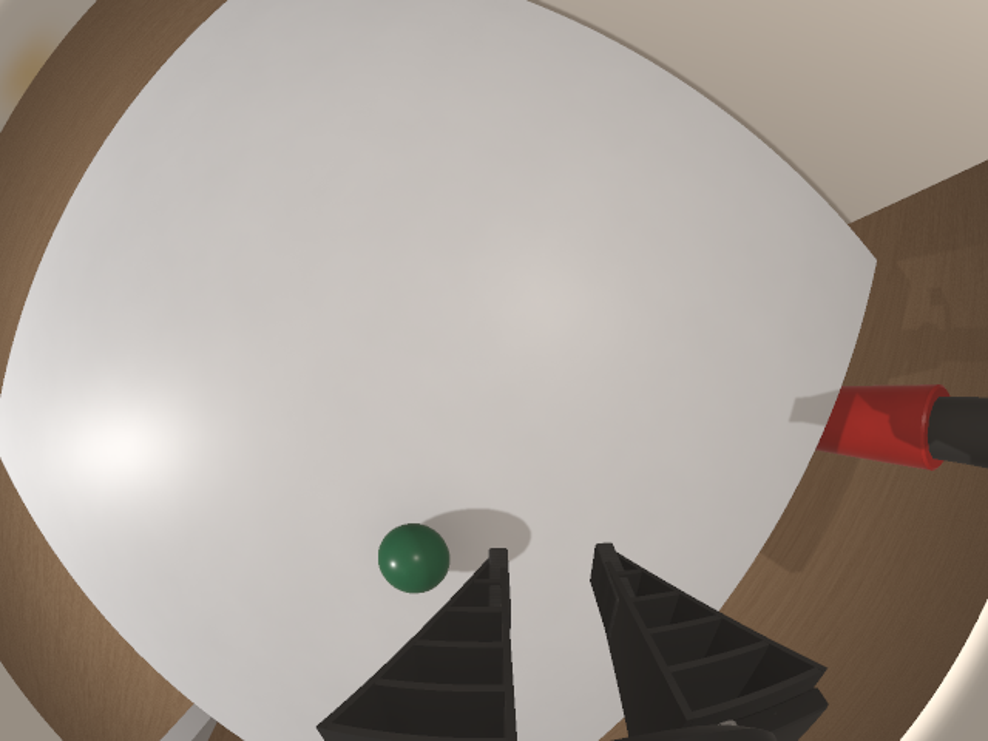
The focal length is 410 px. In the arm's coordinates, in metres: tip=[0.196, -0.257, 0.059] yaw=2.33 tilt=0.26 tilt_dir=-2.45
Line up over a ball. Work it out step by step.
Ball: pixel (414, 558)
Going straight down, the gripper lands at: (515, 473)
Offset right in the picture ≈ -0.056 m
Offset up in the picture ≈ -0.039 m
Picture right, in the arm's axes = (cos(yaw), sin(yaw)) = (cos(2.33), sin(2.33)) = (-0.688, 0.725)
Picture up, in the arm's axes = (-sin(yaw), cos(yaw)) = (-0.725, -0.688)
Move = offset right × picture right + offset up × picture up = -0.056 × (-0.688, 0.725) + (-0.039) × (-0.725, -0.688) = (0.067, -0.014) m
Goal = tip + move = (0.196, -0.257) + (0.067, -0.014) = (0.263, -0.271) m
Distance to move = √(0.067² + (-0.014)²) = 0.068 m
Lined up already (within 0.02 m)? 0.068 ≥ 0.02, so no
